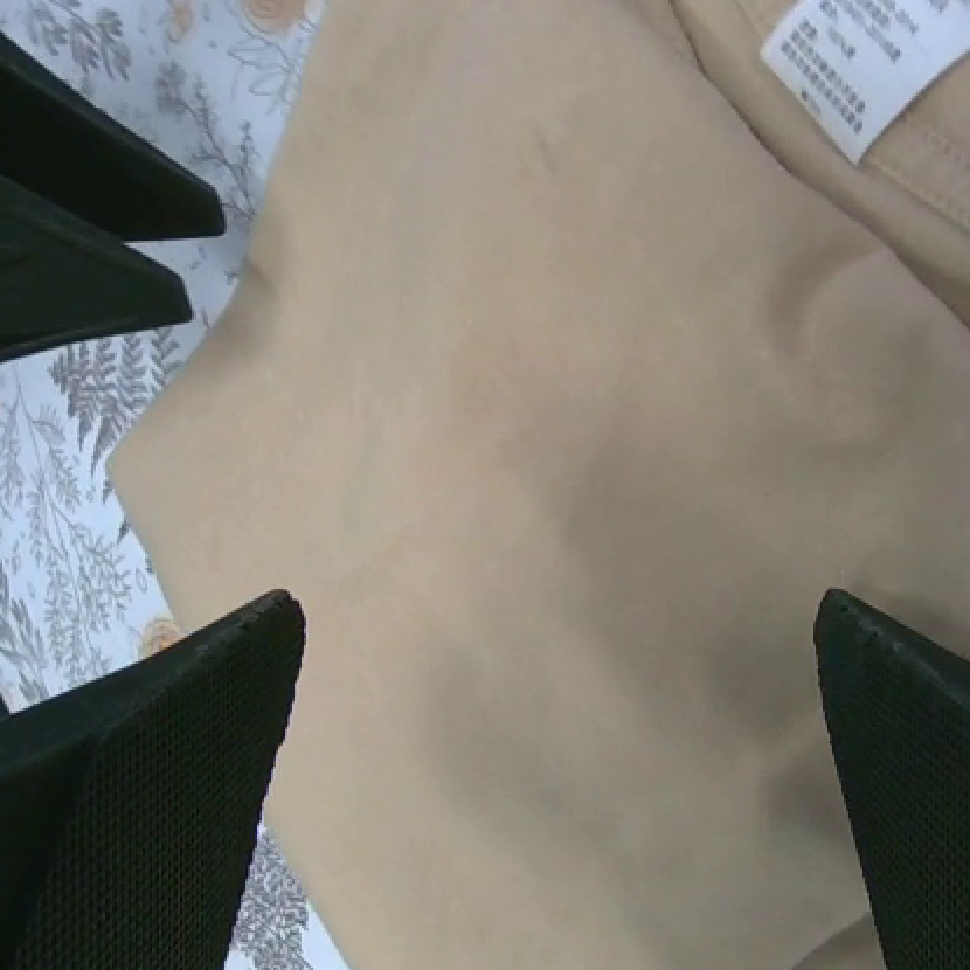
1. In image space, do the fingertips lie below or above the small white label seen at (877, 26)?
The fingertips appear below the small white label seen at (877, 26) in the image.
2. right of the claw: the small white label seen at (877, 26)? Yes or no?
yes
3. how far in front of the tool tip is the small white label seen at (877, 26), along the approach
About 3.6in, forward only.
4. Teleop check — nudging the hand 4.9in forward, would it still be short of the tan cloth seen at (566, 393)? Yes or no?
no
